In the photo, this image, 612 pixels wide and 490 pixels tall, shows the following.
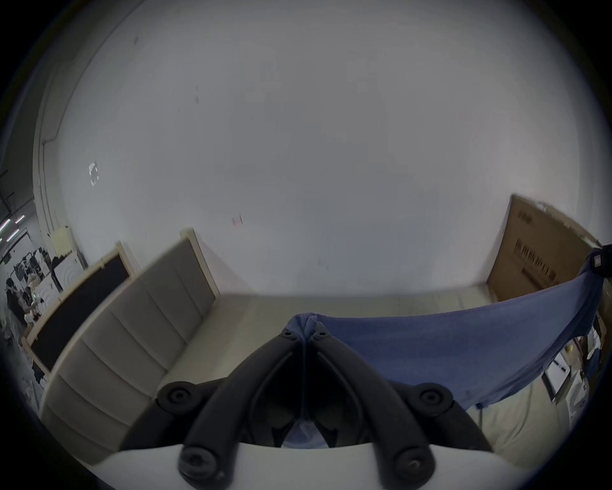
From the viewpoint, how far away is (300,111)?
19.21 inches

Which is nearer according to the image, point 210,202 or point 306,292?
point 210,202

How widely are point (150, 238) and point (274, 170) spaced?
36.08 inches

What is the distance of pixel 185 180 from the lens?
0.649 m

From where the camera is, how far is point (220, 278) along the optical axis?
34.39 inches

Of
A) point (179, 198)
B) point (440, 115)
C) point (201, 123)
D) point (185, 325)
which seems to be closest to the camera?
point (440, 115)

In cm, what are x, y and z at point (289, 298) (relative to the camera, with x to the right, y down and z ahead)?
(-8.0, 24.8, 82.2)

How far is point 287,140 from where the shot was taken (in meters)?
0.541

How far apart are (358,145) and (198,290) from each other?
904 mm

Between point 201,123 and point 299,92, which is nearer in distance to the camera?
point 299,92

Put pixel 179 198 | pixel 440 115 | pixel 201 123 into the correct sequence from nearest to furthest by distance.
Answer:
pixel 440 115
pixel 201 123
pixel 179 198

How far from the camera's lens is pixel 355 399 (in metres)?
0.046

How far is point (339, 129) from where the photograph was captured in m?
0.503

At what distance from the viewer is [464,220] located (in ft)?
1.823

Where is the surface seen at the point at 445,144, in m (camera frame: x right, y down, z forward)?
(0.489, -0.355, 0.448)

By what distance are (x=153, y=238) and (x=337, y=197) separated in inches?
42.18

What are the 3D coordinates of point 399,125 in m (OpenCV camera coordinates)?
(0.307, -0.397, 0.458)

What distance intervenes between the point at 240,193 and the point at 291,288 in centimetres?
48.1

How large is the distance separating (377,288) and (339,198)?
1.445 ft

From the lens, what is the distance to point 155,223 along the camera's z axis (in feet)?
2.574

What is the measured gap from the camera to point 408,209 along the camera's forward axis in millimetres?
588

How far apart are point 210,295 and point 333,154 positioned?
2.824ft

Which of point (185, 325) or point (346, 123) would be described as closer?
point (346, 123)
